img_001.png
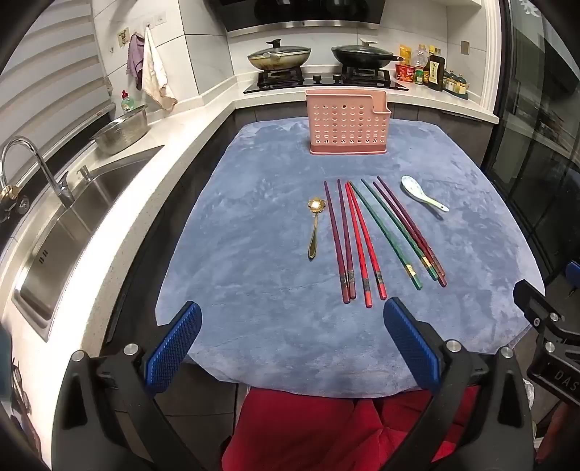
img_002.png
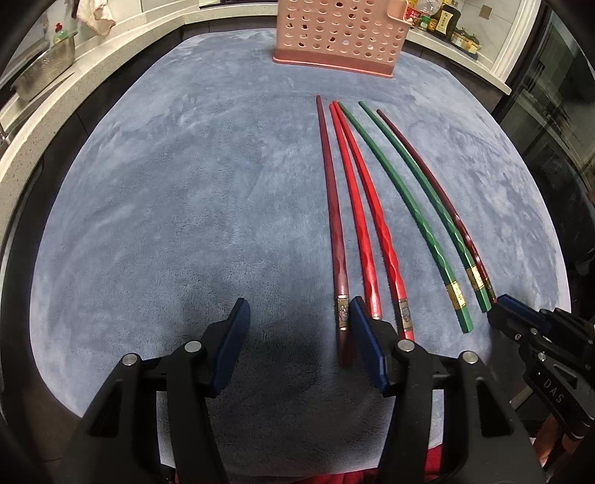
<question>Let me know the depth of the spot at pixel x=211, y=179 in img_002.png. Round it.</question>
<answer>15 centimetres.</answer>
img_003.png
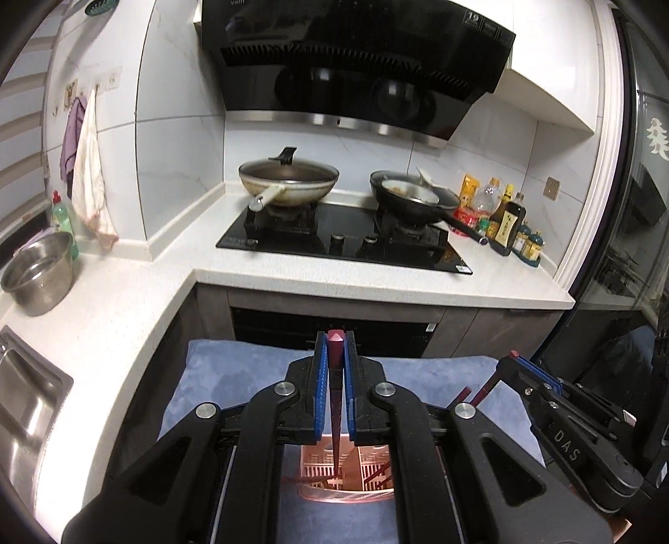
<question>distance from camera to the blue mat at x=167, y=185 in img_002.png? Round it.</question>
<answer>15 centimetres.</answer>
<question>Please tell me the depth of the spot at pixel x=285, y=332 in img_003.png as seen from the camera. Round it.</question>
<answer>70 centimetres.</answer>
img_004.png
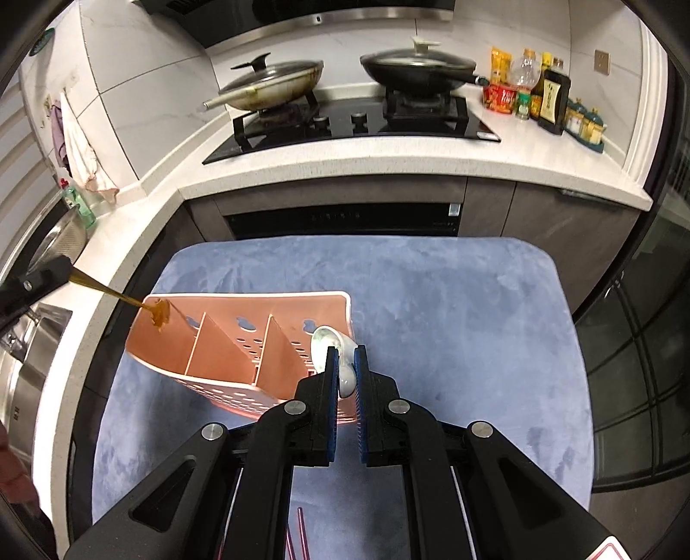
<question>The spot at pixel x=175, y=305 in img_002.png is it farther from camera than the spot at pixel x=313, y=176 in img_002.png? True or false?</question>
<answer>False.</answer>
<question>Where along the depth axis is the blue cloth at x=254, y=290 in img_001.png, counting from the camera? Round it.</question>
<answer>29 centimetres.</answer>
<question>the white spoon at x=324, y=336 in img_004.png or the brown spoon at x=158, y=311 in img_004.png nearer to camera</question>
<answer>The white spoon.</answer>
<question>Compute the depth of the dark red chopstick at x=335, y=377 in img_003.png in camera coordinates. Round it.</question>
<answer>12 centimetres.</answer>
